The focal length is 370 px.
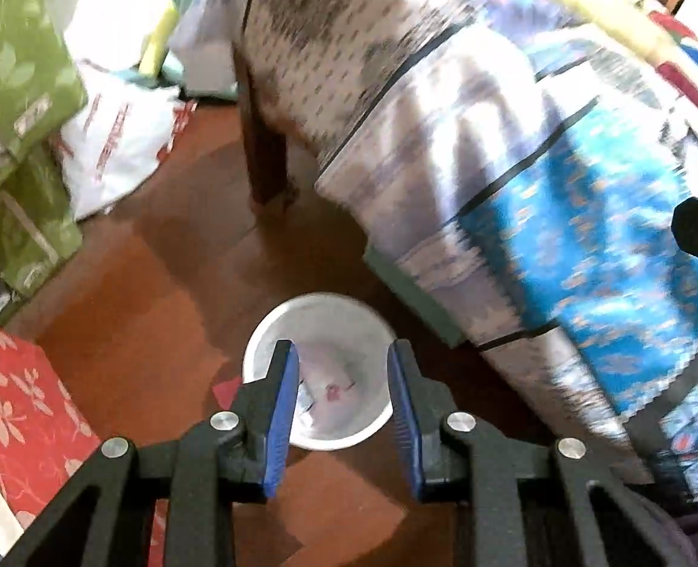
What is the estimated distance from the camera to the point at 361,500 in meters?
0.530

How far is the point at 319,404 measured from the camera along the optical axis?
1.845 feet

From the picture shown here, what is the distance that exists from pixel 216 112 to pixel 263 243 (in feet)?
1.295

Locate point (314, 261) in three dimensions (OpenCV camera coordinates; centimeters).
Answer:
(-6.3, -4.1, 68.2)

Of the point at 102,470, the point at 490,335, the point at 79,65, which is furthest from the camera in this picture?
the point at 79,65

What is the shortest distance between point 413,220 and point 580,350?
0.593 ft

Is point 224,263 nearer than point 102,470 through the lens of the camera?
No

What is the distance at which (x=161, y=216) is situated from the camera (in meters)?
0.676

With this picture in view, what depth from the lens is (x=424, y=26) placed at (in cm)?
22.0

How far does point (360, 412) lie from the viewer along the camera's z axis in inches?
20.61

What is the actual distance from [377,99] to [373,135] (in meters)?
0.029

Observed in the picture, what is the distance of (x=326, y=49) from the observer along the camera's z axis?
0.942 feet

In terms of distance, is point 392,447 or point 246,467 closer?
point 246,467

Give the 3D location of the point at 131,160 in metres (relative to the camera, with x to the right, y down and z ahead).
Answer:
(-0.451, -0.247, 0.638)

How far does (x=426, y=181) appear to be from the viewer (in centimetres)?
27.2

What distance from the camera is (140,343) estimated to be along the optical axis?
0.579 meters

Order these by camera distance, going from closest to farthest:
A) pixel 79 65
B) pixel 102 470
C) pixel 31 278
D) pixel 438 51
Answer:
pixel 102 470 → pixel 438 51 → pixel 79 65 → pixel 31 278

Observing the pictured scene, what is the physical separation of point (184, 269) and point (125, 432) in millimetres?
323

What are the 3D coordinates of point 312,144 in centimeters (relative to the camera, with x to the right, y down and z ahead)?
(-3.7, -14.0, 35.5)

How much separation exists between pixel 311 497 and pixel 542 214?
524 mm

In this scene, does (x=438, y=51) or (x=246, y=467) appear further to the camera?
(x=438, y=51)

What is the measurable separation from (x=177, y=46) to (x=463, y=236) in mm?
405

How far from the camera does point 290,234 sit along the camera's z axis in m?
0.697
